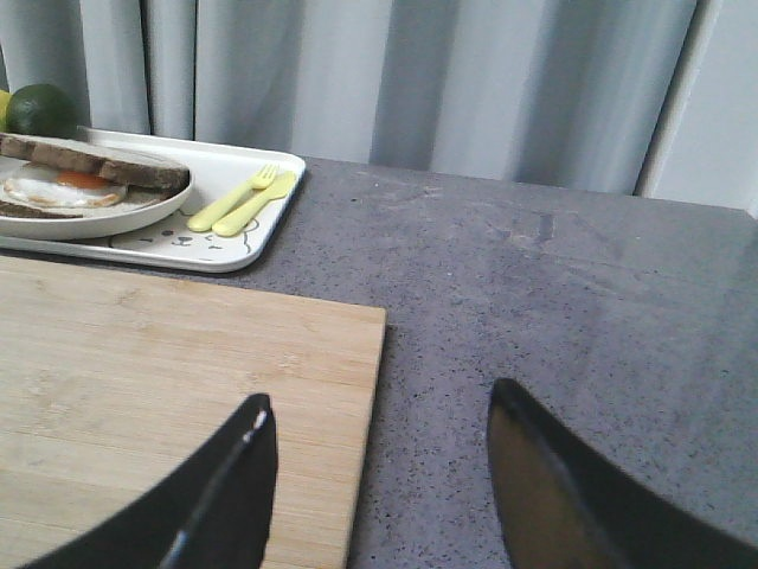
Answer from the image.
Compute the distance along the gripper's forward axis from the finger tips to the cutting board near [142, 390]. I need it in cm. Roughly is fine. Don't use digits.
eighteen centimetres
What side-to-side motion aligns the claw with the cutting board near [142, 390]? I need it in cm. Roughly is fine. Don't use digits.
thirteen centimetres to the left
